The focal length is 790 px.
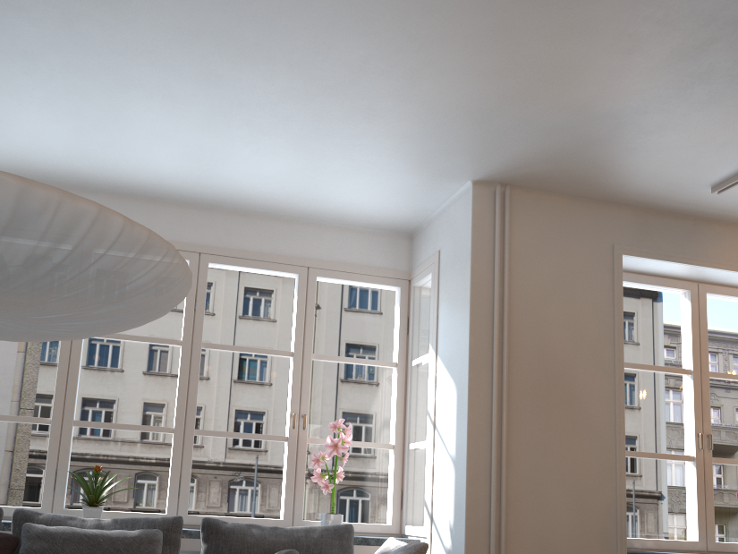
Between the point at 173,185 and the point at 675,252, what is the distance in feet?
9.84

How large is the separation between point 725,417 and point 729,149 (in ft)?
187

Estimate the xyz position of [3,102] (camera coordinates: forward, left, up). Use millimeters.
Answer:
(3835, 1752, 831)

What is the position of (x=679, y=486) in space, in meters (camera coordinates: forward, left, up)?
(53.54, -21.17, -14.26)

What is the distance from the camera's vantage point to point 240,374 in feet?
190

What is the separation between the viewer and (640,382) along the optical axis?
166 feet

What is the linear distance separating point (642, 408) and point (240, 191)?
49.6 meters

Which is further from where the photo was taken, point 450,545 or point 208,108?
point 450,545

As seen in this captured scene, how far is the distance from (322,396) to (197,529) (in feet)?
168

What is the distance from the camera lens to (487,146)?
4095mm

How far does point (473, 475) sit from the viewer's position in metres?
4.05

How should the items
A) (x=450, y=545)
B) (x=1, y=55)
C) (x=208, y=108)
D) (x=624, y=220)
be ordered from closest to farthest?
(x=1, y=55) < (x=208, y=108) < (x=450, y=545) < (x=624, y=220)

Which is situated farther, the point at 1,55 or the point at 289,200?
the point at 289,200

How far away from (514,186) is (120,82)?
2.18 m

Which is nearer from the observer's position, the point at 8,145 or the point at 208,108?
the point at 208,108

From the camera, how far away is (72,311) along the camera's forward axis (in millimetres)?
2183

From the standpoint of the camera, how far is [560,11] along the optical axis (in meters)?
3.05

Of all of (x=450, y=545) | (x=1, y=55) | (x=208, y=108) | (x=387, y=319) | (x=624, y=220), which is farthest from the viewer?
(x=387, y=319)

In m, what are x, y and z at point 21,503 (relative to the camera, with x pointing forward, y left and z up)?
(53.25, 24.31, -15.77)

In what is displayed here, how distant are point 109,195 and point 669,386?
56.5m

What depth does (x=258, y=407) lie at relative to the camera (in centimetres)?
5723

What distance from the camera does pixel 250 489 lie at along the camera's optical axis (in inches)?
2179

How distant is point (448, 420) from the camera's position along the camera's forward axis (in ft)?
14.3
